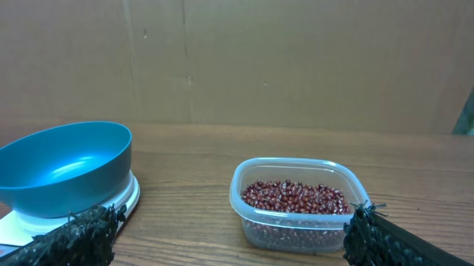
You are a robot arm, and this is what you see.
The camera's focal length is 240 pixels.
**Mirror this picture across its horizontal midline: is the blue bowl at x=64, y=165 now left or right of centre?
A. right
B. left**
B

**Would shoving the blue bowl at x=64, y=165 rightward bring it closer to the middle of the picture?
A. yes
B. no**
A

